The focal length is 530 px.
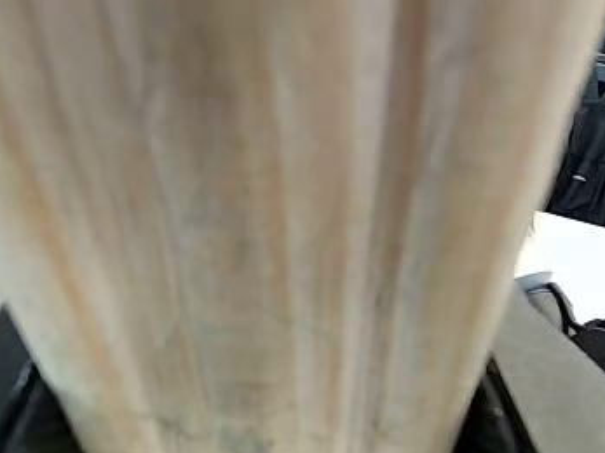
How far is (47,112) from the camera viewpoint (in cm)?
5.3

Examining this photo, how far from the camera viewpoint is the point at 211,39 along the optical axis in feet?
0.163

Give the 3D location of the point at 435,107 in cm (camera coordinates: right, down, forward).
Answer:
(1.3, -1.2, 5.4)

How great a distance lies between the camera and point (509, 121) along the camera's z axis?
55 millimetres

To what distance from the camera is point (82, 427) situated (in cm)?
6.2

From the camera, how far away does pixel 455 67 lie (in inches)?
2.10

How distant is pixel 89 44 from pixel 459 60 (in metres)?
0.037

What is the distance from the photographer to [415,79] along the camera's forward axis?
53mm

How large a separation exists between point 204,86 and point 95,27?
1.2cm

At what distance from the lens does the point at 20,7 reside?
0.048 metres

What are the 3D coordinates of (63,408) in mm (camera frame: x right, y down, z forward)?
(-28, 21, 61)

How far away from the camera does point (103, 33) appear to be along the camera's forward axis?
0.163 ft

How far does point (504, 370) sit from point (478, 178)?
0.073 ft

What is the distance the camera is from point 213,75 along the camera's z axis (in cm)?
5.1

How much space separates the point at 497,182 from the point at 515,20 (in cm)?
1.7

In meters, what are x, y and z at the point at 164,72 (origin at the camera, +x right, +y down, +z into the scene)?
(-0.014, -0.015, 0.051)
